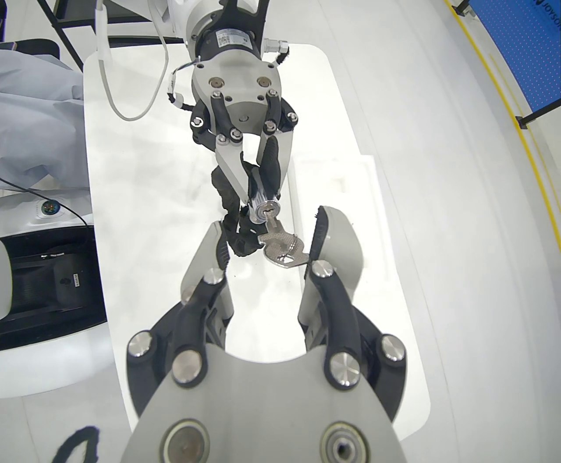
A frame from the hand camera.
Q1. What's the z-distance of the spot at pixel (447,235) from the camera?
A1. Roughly 132.6 cm.

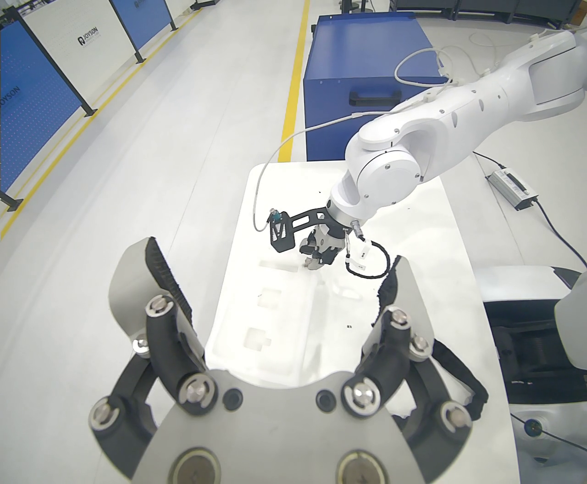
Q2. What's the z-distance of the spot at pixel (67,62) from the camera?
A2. Roughly 220.6 cm.

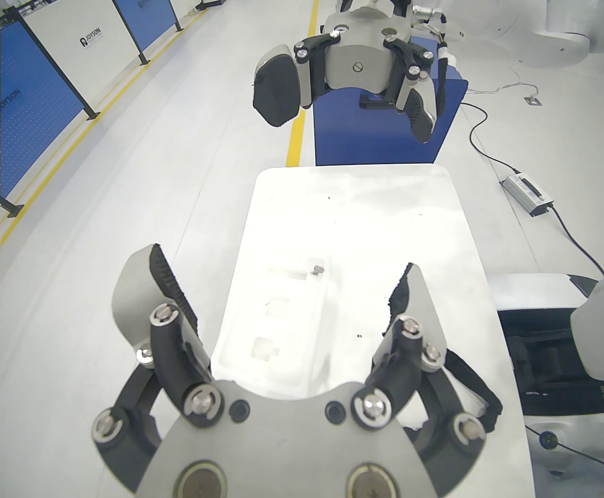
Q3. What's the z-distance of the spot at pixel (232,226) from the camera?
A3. Roughly 143.7 cm.

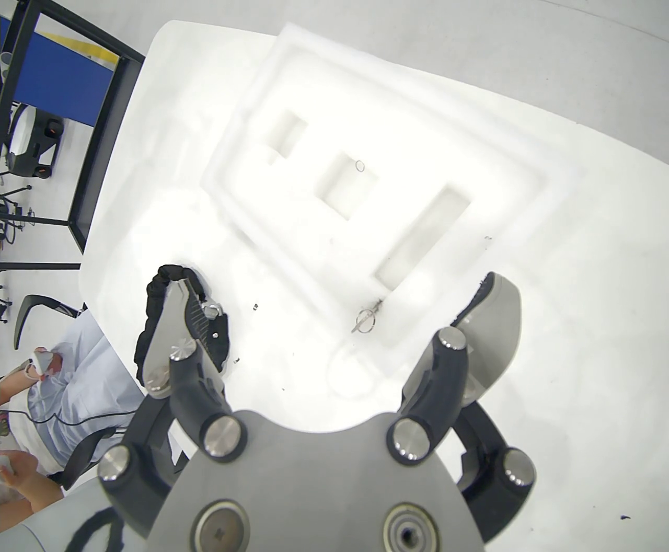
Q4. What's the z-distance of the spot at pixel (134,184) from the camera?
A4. Roughly 43.6 cm.

